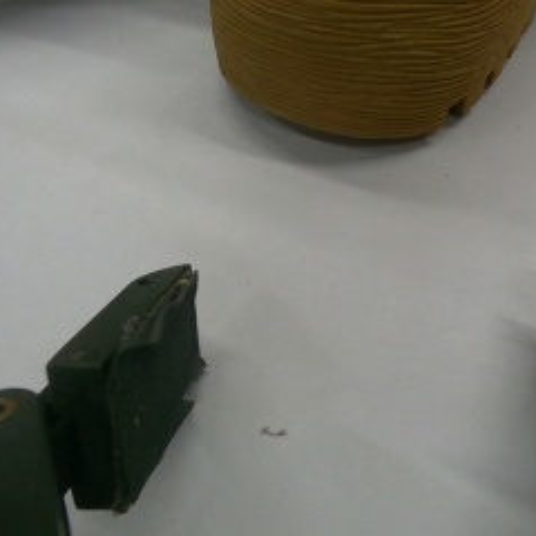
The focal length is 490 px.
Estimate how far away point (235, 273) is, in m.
0.12
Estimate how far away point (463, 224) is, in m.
0.13
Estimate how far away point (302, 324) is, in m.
0.11
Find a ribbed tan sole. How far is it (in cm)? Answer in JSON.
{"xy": [360, 68], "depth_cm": 11.8}
